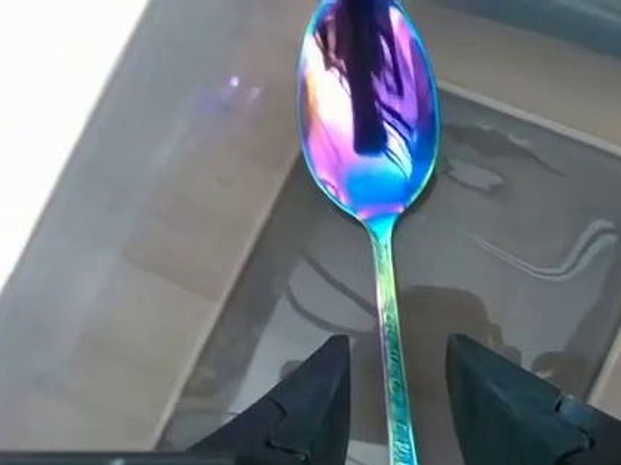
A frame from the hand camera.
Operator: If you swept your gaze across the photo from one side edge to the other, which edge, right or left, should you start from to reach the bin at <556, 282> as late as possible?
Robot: left
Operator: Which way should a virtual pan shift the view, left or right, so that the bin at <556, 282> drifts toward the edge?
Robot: left
